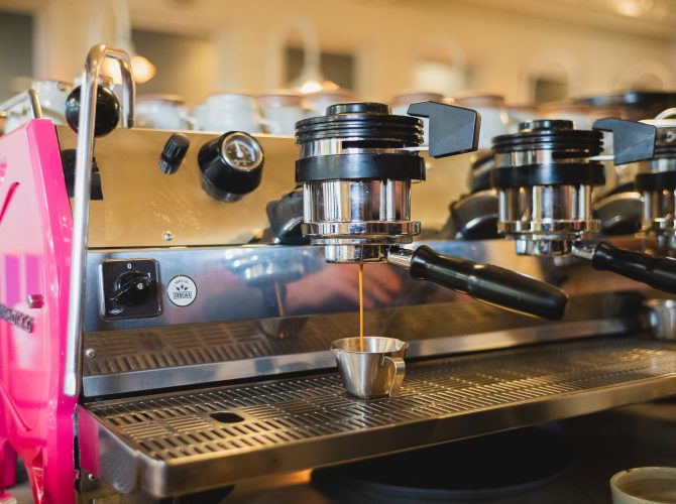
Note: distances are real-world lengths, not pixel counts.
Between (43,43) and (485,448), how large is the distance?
2.67 metres

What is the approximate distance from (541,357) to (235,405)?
423 mm

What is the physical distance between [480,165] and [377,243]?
1.20ft

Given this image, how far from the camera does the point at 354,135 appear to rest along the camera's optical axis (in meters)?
0.69

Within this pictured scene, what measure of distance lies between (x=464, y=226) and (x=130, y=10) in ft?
8.35

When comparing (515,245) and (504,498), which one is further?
(515,245)

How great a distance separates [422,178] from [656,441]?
1.56 feet

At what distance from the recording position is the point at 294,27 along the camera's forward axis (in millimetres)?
3555

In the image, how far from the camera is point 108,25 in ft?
10.00

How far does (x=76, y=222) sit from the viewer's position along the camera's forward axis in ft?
2.14

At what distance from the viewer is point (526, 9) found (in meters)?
4.20

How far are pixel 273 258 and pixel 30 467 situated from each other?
0.32 meters

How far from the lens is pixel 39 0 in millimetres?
2961

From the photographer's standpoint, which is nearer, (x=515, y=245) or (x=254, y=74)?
(x=515, y=245)

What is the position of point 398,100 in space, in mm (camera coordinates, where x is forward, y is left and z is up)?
(1093, -86, 217)

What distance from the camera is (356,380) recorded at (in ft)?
2.37

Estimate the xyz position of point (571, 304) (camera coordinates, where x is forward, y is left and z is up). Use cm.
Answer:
(108, -33, -7)

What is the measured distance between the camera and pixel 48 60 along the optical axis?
2.96 m

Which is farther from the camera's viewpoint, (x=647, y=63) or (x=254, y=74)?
(x=647, y=63)

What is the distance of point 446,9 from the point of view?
4.17 meters

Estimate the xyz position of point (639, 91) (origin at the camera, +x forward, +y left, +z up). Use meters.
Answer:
(1.23, -0.49, 0.26)

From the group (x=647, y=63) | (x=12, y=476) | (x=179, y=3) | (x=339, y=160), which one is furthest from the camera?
(x=647, y=63)

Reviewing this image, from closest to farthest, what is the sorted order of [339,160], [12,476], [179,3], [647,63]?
[339,160] → [12,476] → [179,3] → [647,63]
